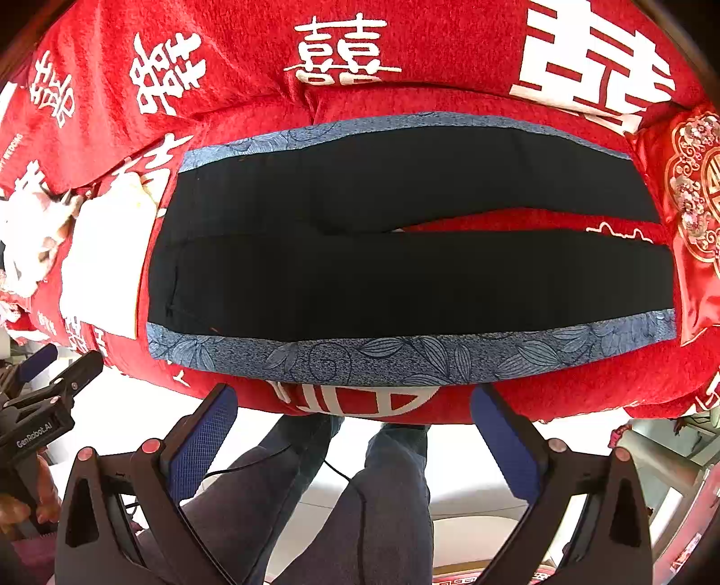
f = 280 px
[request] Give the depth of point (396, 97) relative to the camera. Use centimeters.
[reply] Estimated at 35.6 centimeters.
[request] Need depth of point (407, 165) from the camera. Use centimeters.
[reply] 24.9 centimeters.
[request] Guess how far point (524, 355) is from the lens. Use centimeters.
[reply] Its depth is about 25.6 centimeters.
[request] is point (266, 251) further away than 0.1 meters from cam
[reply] yes
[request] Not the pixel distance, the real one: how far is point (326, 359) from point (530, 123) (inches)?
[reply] approx 17.2 inches
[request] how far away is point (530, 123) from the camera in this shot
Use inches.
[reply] Close to 11.2 inches.
